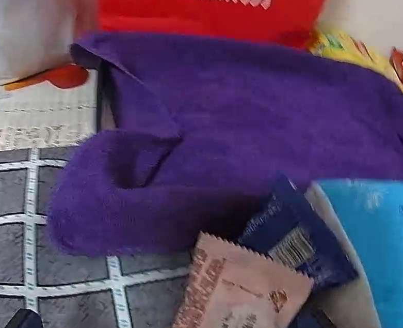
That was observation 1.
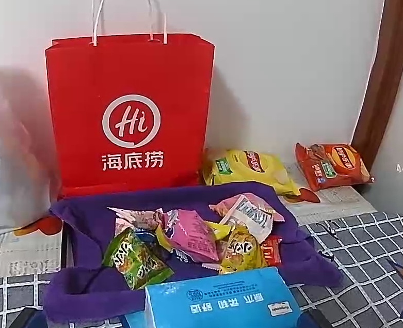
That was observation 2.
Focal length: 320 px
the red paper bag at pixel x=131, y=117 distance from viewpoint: 451 mm
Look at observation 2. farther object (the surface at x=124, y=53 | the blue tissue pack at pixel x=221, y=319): the surface at x=124, y=53
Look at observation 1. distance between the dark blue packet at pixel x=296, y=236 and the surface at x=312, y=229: 8 mm
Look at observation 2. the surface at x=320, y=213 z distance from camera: 570 mm
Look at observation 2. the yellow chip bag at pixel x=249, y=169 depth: 599 mm
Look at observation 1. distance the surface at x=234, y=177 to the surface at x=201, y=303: 93 mm
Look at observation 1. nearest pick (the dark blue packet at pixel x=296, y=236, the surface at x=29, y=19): the dark blue packet at pixel x=296, y=236
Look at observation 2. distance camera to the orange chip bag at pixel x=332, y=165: 675 mm
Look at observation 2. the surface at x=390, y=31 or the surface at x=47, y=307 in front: the surface at x=47, y=307
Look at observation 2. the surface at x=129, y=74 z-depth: 417 mm
